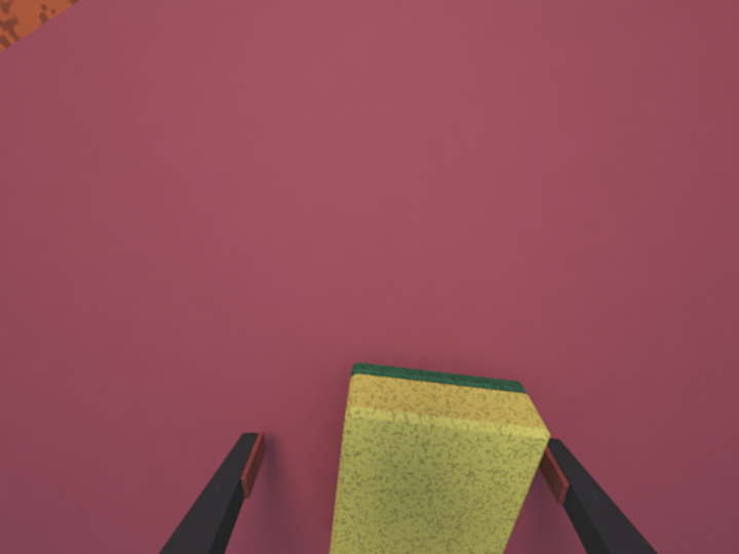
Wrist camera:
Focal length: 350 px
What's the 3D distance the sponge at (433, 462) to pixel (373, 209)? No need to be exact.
The 3D distance between the sponge at (433, 462) and pixel (373, 209) comes to 84 millimetres.
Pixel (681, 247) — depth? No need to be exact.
Judging by eye, pixel (681, 247) is 110 millimetres from the camera.
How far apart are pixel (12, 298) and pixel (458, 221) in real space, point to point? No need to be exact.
Pixel (12, 298) and pixel (458, 221) sit about 161 millimetres from each other.
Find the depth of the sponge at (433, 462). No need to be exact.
The sponge at (433, 462) is at a depth of 112 millimetres.
